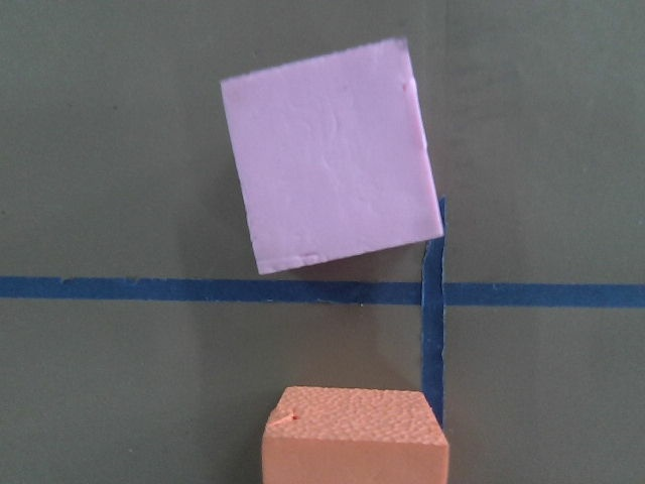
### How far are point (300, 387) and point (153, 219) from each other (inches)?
My estimate is 3.8 in.

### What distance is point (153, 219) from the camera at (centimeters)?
Approximately 20.6 cm.

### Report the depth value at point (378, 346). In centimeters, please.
I'd estimate 19.9 cm.

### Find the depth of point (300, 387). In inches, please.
Depth: 7.8 in.

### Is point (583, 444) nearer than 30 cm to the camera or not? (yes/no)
Yes.

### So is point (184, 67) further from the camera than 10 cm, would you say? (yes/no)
Yes.

